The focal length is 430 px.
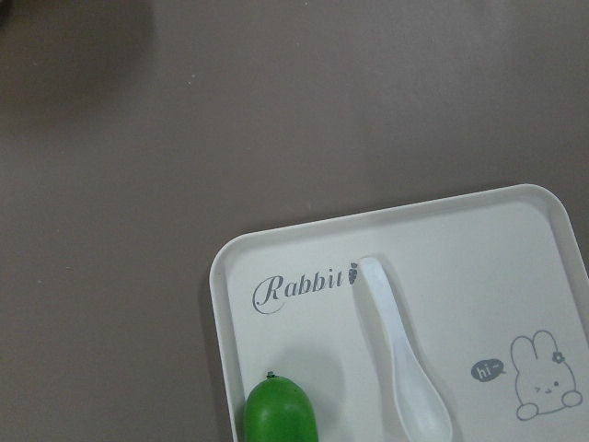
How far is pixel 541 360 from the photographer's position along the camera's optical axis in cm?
34.8

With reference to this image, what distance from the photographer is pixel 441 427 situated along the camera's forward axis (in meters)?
0.326

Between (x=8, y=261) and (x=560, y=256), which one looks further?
(x=560, y=256)

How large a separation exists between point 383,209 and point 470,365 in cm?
14.2

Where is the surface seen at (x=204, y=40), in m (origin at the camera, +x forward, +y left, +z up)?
(0.375, 0.079, 0.161)

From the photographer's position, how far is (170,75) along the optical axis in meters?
0.364

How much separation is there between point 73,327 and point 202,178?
14.6 centimetres

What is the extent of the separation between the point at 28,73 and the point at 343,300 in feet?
1.036

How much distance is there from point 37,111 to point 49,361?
0.195 meters

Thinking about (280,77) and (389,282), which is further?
(280,77)

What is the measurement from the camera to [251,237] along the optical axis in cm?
33.2

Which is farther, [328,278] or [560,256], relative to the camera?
[560,256]

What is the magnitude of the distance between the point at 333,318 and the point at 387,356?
0.052 meters

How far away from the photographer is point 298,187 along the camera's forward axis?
356 millimetres

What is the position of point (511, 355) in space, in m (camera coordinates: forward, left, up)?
(0.346, -0.175, -0.107)

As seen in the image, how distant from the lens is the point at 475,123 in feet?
1.278

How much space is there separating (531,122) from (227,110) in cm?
27.9

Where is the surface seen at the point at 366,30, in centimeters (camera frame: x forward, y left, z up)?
(39.7, -6.7, 17.9)

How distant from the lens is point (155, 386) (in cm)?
31.0

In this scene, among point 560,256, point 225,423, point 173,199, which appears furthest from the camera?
point 560,256

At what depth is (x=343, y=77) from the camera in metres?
0.383

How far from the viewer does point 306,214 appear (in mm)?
352

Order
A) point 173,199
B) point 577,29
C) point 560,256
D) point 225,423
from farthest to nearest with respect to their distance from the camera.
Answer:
1. point 577,29
2. point 560,256
3. point 173,199
4. point 225,423
